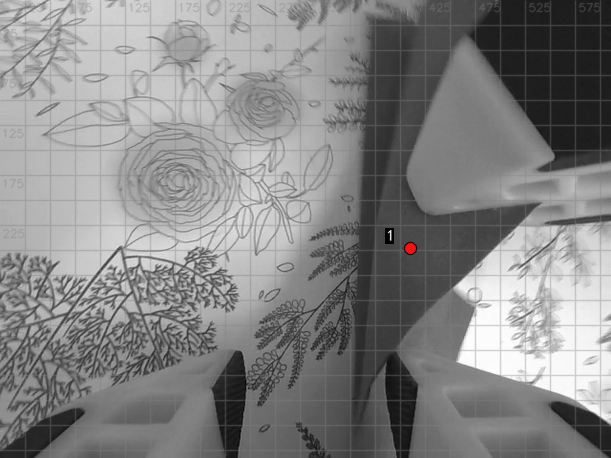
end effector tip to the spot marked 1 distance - 4 centimetres.
